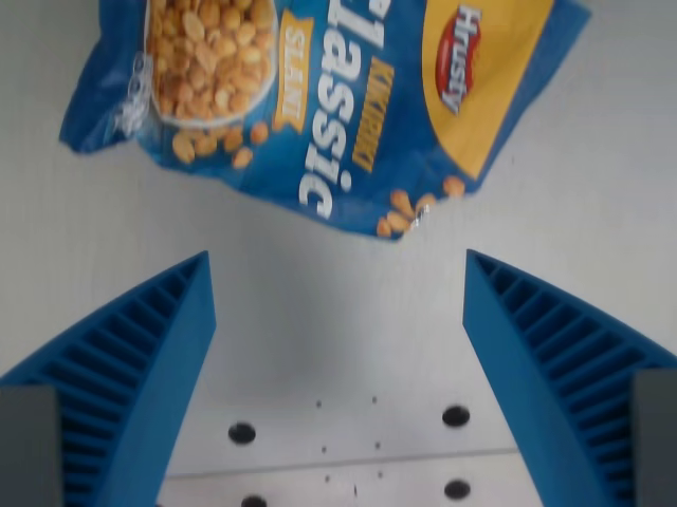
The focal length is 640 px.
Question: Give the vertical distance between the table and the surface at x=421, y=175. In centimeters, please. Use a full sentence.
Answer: Measured up from the table, the surface at x=421, y=175 is at 3.4 cm.

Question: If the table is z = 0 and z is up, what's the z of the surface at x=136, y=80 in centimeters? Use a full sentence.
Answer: Measured up from the table, the surface at x=136, y=80 is at 4.1 cm.

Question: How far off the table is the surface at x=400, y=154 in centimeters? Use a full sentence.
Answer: Measured up from the table, the surface at x=400, y=154 is at 3.0 cm.

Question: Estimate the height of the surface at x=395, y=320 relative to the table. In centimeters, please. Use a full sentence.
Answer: Relative to the table, the height of the surface at x=395, y=320 is 0.0 cm.

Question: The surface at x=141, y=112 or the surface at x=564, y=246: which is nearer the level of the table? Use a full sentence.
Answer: Of the surface at x=141, y=112 and the surface at x=564, y=246, the surface at x=564, y=246 is lower.

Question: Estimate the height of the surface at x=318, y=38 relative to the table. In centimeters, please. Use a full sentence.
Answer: Relative to the table, the height of the surface at x=318, y=38 is 1.7 cm.

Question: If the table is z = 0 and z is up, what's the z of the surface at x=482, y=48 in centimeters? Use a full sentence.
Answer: The surface at x=482, y=48 is 3.2 cm above the table.

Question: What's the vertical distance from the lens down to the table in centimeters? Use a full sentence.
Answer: The lens's height over the table is 34.3 cm.

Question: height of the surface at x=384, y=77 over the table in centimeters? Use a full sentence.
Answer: The surface at x=384, y=77 is 2.1 cm above the table.

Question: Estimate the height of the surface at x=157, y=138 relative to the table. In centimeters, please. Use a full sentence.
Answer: The surface at x=157, y=138 is 1.6 cm above the table.

